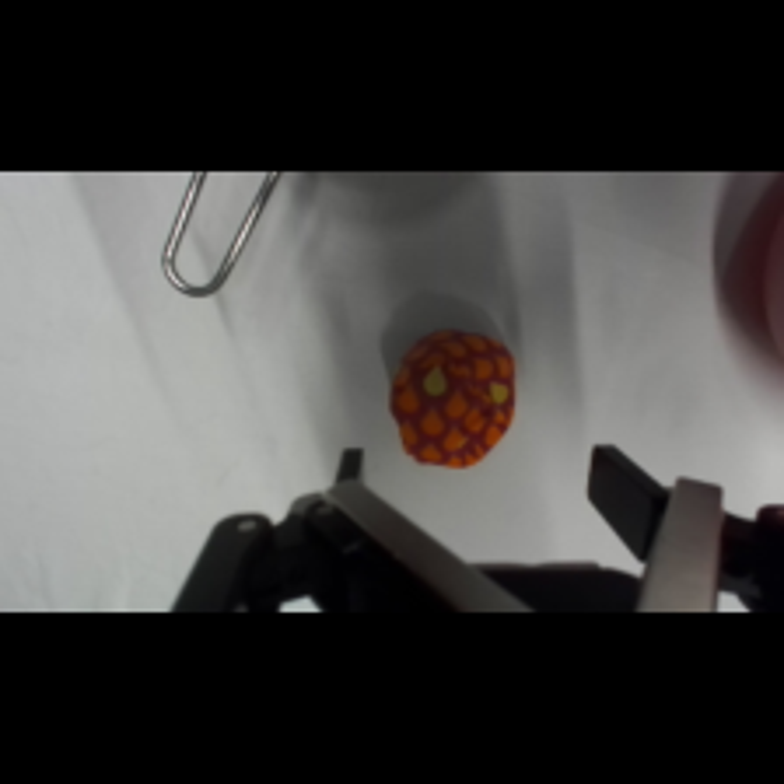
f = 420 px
The straight-line distance between the bowl near (761,264) and the ball near (453,400) is 18 cm.
The physical width of the ball comes out to 6 cm.
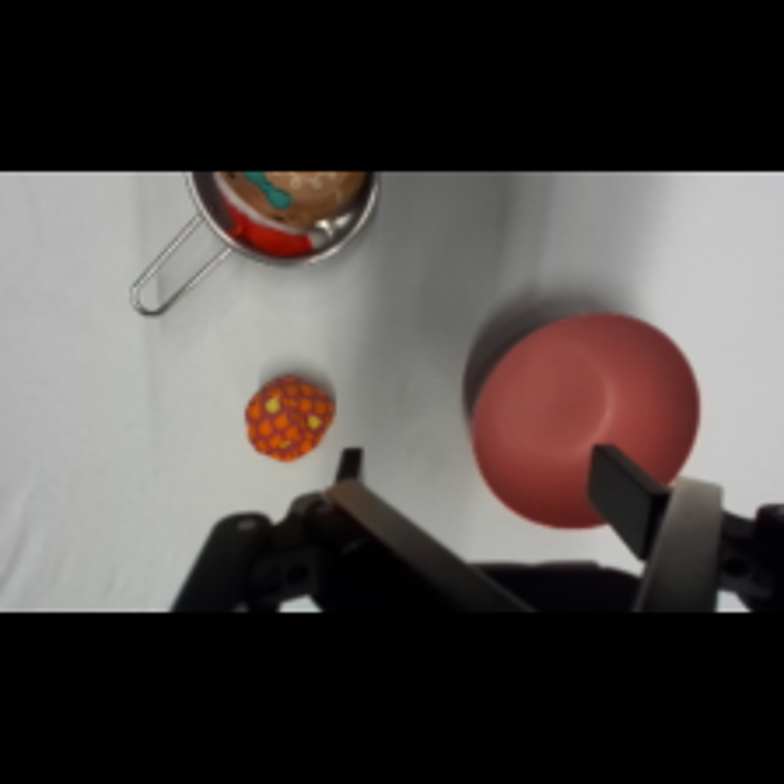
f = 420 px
The straight-line distance between the pan near (218,229) and the ball near (288,418) is 15 cm.
